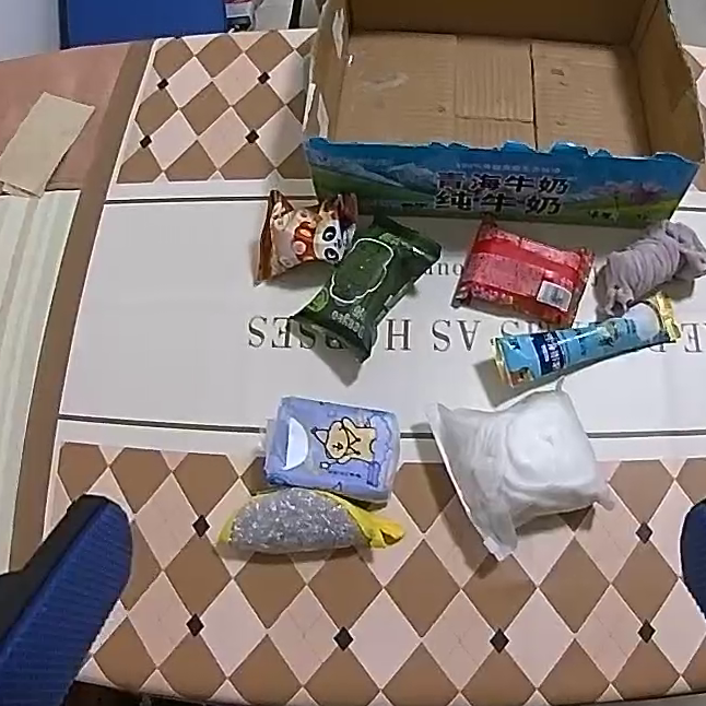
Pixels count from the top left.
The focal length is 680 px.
From the camera's view, which side of the light blue tissue pack faces away from the blue tube-shaped packet at column 585, row 343, right or left, so a sideways reach there won't hit the blue tube-shaped packet at column 585, row 343? Format: JSON

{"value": "left"}

Claim one: the red packet at column 529, row 269 sits left of the light blue tissue pack. Claim two: the red packet at column 529, row 269 sits right of the light blue tissue pack. Which claim is false, the second claim or the first claim? Format: JSON

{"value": "the first claim"}

If you average the pixel positions of the blue tube-shaped packet at column 585, row 343 and the dark green packet at column 366, row 286, is the result to the left or right of the dark green packet at column 366, row 286? Format: JSON

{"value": "right"}

Is this statement false or true: the dark green packet at column 366, row 286 is not to the left of the red packet at column 529, row 269? Format: JSON

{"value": "false"}

